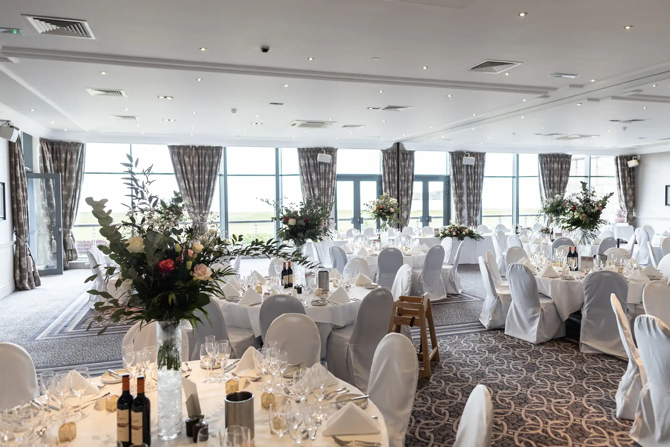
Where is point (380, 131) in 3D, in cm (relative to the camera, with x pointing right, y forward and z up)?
(118, 1294, 242)

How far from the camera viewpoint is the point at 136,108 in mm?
9352

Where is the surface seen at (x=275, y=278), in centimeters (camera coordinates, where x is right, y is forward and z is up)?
(-68, 561, -63)

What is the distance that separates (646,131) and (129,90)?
12940 millimetres

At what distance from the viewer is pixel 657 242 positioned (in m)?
12.6

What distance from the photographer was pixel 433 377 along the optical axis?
198 inches

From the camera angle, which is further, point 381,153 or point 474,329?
point 381,153

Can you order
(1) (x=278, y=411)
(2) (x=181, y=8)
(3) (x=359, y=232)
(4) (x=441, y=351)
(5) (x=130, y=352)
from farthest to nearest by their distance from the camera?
(3) (x=359, y=232)
(4) (x=441, y=351)
(2) (x=181, y=8)
(5) (x=130, y=352)
(1) (x=278, y=411)

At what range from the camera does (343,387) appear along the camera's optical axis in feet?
8.50

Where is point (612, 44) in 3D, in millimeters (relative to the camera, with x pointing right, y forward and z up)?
(3339, 5930, 2159)

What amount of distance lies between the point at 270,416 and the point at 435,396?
9.13 feet

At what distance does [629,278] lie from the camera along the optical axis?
5945 mm

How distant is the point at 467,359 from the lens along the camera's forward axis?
18.2ft

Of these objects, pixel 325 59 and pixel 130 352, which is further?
pixel 325 59

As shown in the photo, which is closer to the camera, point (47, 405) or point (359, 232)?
point (47, 405)

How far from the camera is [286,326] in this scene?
3412mm

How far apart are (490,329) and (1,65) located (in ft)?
24.3

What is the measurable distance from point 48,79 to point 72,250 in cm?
697

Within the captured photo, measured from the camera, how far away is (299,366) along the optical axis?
2.90 m

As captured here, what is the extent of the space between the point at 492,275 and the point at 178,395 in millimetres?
5506

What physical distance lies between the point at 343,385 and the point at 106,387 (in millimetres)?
1269

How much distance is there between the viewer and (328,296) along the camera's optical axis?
16.9 feet

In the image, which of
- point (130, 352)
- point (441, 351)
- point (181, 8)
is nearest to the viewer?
point (130, 352)
